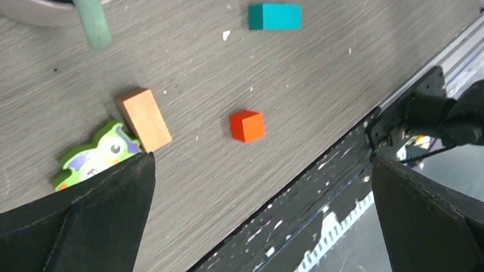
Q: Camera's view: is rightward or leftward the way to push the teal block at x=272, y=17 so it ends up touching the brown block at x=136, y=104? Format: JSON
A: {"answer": "leftward"}
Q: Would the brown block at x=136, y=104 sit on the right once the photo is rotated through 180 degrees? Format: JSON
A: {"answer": "yes"}
